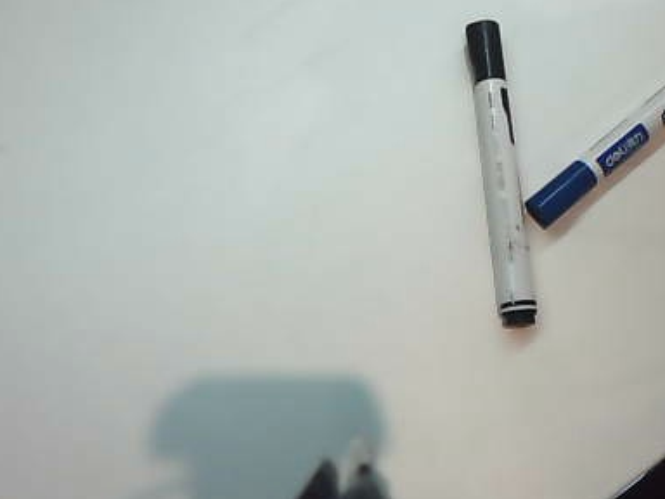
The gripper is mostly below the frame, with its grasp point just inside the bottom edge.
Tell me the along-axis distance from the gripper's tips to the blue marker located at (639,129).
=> 26.0cm.
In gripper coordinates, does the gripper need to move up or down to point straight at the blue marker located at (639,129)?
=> Down.
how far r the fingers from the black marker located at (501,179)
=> 26.3cm.
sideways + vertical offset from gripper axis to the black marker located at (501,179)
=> 4.3cm to the right; 9.1cm down.
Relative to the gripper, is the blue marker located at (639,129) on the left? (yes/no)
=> No.
